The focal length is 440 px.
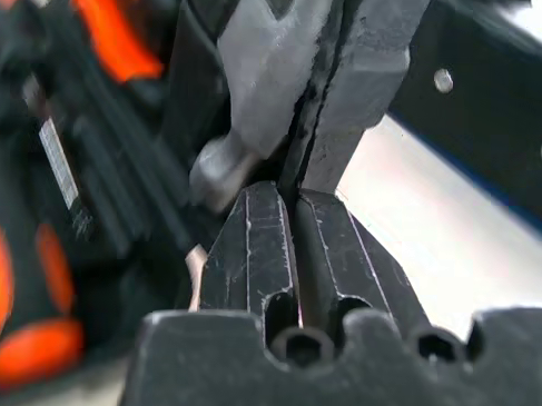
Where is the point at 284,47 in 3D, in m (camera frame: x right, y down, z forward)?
(0.003, -0.029, 0.082)

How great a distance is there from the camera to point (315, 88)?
8.6 centimetres

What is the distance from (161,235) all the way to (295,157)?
5.8cm

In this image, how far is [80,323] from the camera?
12.6 centimetres

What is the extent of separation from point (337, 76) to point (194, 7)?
48mm

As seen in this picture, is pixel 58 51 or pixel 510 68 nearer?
pixel 58 51

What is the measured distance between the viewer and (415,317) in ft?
0.208

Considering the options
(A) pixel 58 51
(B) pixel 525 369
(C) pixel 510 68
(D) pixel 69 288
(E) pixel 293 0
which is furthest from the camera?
(C) pixel 510 68

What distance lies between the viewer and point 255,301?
6.2 cm

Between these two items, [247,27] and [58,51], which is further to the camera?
[58,51]

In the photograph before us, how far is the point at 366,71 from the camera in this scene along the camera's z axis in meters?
0.085

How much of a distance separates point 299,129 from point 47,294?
8.4 cm

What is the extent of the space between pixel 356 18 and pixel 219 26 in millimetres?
36

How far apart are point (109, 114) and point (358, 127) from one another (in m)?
0.099

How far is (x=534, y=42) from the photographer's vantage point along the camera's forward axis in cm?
29.2

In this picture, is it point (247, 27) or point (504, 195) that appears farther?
point (504, 195)

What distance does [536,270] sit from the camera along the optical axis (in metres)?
0.279

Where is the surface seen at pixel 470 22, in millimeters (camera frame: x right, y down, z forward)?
(139, -126, 309)

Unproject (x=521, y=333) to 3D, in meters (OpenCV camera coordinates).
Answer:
(0.028, 0.015, 0.052)

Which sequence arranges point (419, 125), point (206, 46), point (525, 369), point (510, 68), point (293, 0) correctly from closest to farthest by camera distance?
point (525, 369)
point (293, 0)
point (206, 46)
point (510, 68)
point (419, 125)

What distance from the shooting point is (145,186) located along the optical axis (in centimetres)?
14.0

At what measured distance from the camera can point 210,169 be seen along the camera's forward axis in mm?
109

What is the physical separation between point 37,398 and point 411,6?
0.409 feet
